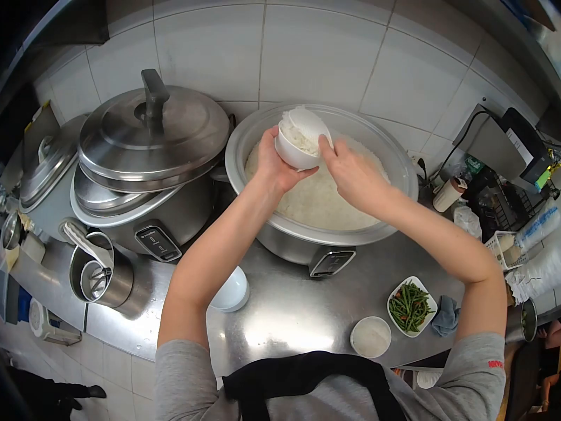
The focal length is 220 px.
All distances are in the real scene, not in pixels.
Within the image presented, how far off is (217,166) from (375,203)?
13.41 inches

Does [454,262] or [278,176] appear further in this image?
[278,176]

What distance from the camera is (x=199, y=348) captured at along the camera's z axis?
0.195 meters

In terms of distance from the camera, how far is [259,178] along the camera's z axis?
0.988 feet

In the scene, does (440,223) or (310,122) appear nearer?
(440,223)

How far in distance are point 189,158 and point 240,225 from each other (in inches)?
8.95

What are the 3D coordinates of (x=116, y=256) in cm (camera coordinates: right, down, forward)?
(-44.8, 11.6, 44.9)

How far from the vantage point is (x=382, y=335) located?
15.65 inches

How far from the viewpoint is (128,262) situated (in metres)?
0.495

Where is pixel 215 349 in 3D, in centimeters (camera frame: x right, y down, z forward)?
(-16.8, 33.4, 43.2)

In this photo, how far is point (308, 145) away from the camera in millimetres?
334

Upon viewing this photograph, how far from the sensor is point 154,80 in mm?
348

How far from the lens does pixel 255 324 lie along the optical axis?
1.569ft

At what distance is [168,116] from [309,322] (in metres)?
0.594

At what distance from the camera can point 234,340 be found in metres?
0.449

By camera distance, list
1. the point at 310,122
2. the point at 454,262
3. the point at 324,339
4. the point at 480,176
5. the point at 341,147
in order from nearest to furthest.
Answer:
the point at 454,262
the point at 341,147
the point at 310,122
the point at 324,339
the point at 480,176

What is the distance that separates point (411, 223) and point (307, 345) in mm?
387

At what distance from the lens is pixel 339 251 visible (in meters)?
0.378

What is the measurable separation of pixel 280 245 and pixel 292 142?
0.291 m

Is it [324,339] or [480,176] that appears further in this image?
[480,176]

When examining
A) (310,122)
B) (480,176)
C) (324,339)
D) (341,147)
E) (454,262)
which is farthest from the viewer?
(480,176)

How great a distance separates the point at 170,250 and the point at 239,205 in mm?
285

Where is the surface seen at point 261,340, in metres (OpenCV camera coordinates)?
(-0.052, 0.313, 0.453)
